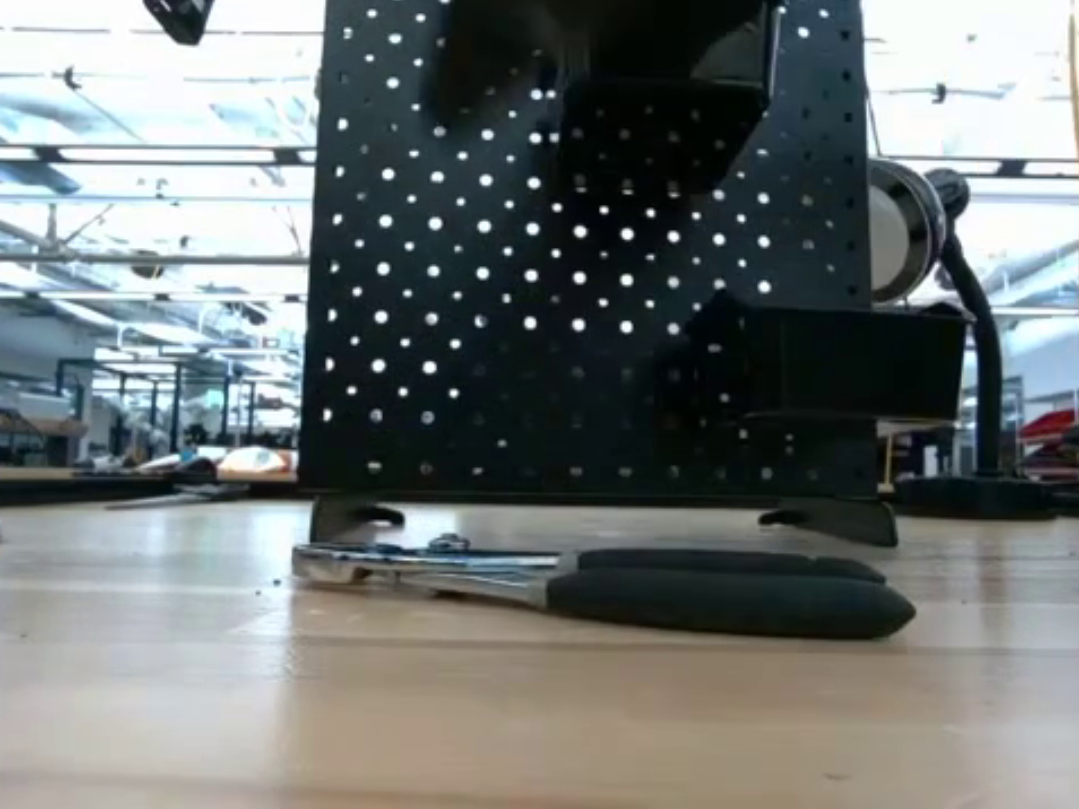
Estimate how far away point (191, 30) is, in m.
0.47
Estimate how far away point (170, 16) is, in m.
0.46
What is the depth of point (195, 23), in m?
0.48
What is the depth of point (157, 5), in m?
0.45
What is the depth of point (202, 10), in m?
0.48
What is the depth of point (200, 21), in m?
0.48
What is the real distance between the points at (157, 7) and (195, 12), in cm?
3.8
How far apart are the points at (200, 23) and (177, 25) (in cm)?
2.2
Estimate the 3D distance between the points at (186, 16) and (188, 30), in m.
0.02
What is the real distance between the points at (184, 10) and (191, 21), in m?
0.009
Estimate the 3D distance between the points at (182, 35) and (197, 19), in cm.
1.9
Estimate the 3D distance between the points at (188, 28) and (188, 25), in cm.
0.1
